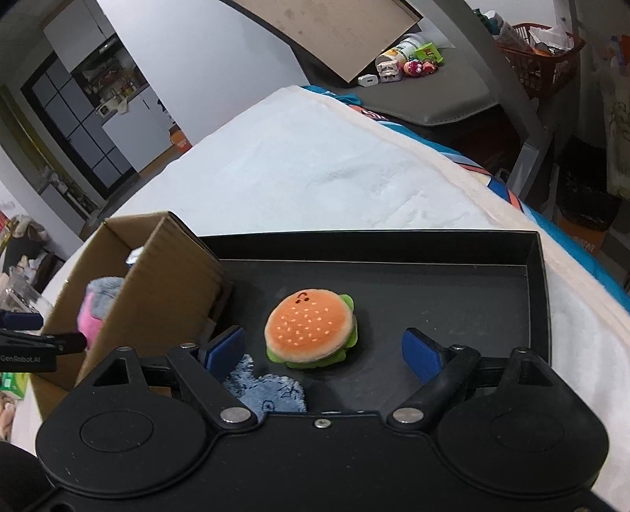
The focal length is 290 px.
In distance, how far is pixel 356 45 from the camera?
543mm

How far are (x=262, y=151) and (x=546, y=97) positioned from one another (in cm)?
46.0

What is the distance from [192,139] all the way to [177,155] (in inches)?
40.07

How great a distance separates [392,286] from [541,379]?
136 millimetres

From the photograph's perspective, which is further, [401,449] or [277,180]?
[277,180]

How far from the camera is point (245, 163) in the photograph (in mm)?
434

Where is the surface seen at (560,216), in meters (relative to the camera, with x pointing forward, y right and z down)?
(0.415, 0.452, -0.083)

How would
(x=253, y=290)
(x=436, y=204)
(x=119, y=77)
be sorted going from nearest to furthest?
(x=436, y=204) → (x=253, y=290) → (x=119, y=77)

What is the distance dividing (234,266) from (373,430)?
0.248 m

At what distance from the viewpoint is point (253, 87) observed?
1337mm

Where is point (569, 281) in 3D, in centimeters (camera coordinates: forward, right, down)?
(13.6, 15.7, 1.4)

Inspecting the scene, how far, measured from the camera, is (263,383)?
0.573 ft

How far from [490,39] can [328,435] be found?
0.403 metres

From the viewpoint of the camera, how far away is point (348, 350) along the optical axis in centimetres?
18.3

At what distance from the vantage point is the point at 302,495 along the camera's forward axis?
0.117ft

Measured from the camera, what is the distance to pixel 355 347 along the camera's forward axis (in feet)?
0.597

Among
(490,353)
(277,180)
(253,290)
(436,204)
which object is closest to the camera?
(490,353)

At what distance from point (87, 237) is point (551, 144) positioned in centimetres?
328.2

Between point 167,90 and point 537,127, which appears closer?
point 537,127

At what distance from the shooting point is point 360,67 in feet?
1.815

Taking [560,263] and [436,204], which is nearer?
[560,263]

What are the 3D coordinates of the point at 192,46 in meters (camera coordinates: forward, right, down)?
(1.074, -0.655, -1.077)

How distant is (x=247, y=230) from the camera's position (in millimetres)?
310
